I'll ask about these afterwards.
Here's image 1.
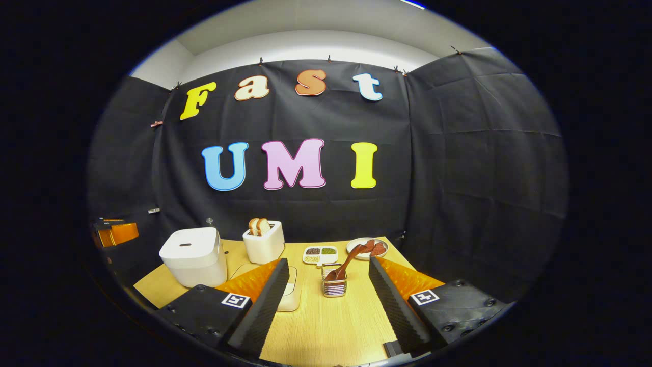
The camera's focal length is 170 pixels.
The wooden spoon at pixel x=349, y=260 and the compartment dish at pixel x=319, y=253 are 31 cm apart.
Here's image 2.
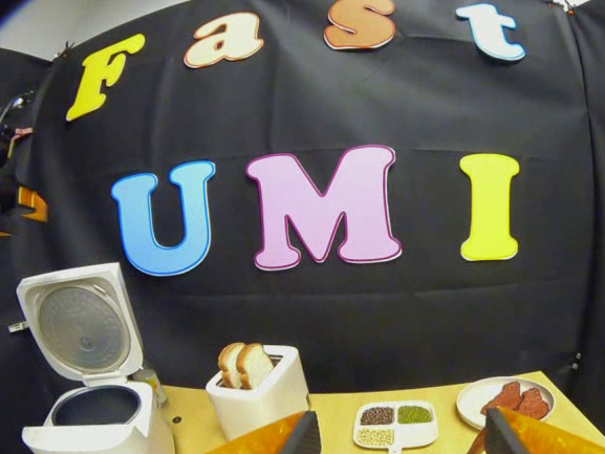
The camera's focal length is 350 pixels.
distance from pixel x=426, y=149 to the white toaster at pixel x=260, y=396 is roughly 70 cm
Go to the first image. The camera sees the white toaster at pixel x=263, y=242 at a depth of 59 cm.
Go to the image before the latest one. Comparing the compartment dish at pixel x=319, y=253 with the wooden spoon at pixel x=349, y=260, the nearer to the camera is the wooden spoon.
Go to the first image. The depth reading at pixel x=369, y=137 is 95 cm.
